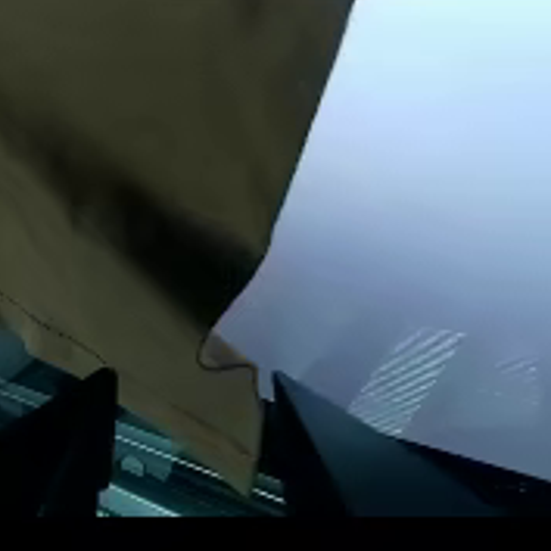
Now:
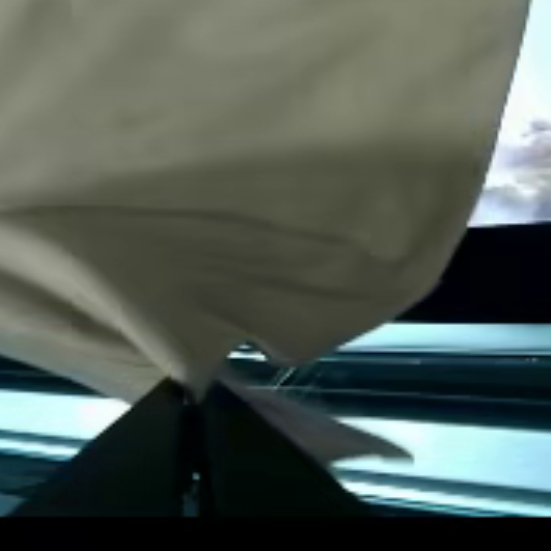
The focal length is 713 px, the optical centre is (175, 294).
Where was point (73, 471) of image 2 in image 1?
on the gripper
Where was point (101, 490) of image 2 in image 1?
on the gripper
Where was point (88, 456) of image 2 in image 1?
on the gripper
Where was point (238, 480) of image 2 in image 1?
on the gripper
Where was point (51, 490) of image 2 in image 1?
on the gripper
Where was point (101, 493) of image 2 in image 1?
on the gripper
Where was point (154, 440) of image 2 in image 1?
on the gripper
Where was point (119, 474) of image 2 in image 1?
on the gripper
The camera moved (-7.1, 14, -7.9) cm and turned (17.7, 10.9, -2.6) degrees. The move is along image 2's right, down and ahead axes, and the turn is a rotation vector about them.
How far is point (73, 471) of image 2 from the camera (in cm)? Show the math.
Match in image 1: it moves with the camera, so can't triangulate
Depth ≈ 11.0 cm
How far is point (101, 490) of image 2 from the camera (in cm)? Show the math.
Match in image 1: it moves with the camera, so can't triangulate
Depth ≈ 10.4 cm
